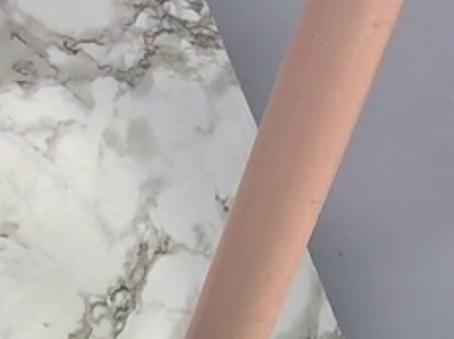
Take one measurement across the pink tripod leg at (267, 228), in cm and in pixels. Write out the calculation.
True span ~ 1.2 cm
Endpoints: (231, 214), (304, 243)
Span in the image = sqrt((304 - 231)**2 + (243 - 214)**2) = 79 px
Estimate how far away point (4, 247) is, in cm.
28.4
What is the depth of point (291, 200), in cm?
11.6
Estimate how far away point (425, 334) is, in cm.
57.8
